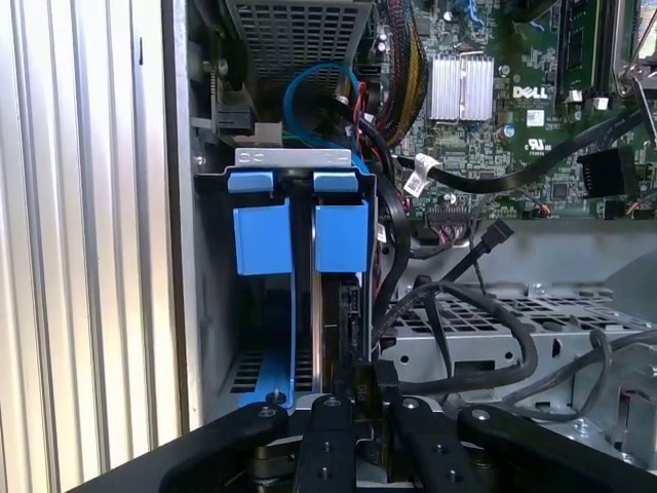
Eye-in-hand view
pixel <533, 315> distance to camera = 266 mm
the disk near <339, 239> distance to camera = 158 mm
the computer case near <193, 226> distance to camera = 143 mm
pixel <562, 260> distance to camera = 323 mm
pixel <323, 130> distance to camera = 234 mm
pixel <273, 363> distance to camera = 242 mm
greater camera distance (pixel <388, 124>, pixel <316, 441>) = pixel <388, 124>
